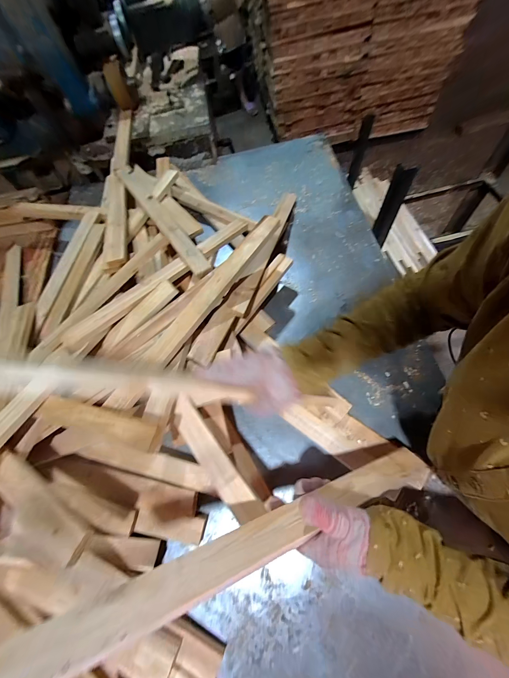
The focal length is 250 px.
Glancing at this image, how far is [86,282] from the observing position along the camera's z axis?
24.06 inches

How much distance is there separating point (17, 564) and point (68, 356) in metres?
0.310

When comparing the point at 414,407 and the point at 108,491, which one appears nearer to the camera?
the point at 108,491

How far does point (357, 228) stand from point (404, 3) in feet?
4.651

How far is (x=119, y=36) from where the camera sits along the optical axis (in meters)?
0.944

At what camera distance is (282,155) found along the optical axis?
0.851m

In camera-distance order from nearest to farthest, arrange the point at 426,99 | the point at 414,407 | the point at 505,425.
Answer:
the point at 505,425
the point at 414,407
the point at 426,99

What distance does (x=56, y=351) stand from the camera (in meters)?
0.478

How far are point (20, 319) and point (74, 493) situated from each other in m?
0.381

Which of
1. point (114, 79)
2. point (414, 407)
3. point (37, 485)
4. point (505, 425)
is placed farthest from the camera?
point (114, 79)

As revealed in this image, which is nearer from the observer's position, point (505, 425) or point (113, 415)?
point (505, 425)

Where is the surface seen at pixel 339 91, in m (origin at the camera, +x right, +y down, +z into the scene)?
(0.502, -1.460, 1.495)

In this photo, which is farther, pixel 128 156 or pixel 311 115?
pixel 311 115

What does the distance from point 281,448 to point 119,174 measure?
33.82 inches

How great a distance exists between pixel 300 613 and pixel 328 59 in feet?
7.164

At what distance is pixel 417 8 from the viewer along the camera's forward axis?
1.203 m

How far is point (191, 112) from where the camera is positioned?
0.857m

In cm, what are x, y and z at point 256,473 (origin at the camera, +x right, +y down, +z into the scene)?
(0.4, 24.9, 46.8)

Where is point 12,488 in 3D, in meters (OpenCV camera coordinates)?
(-0.343, 0.212, 0.359)

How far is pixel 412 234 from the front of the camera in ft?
2.972

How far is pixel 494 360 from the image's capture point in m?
0.205

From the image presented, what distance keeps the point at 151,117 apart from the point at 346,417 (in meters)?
1.097

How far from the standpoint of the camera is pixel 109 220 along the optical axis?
63.4 centimetres
